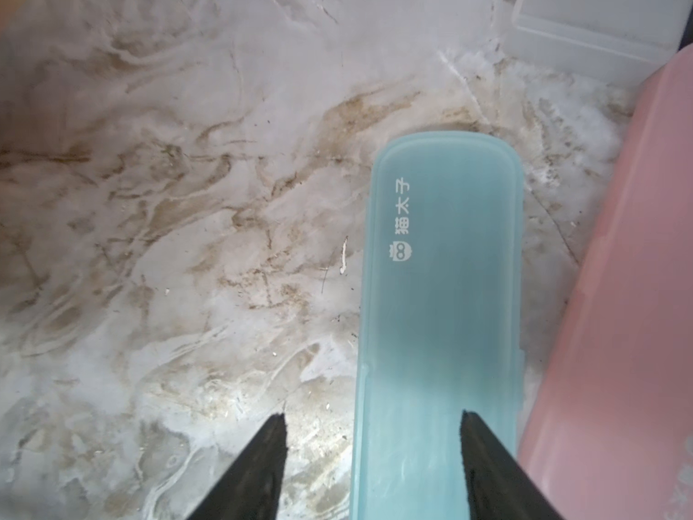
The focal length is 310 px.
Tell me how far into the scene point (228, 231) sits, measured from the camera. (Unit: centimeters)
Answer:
It's roughly 18.9 centimeters from the lens.
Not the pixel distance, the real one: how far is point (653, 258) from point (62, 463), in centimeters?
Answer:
Looks like 34.1 centimeters.
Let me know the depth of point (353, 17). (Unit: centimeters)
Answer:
Maybe 17.8 centimeters.
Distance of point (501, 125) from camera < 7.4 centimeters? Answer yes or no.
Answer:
No
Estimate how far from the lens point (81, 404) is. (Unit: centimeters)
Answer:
20.7 centimeters, roughly.
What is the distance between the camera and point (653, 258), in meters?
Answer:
Maybe 0.123 meters.
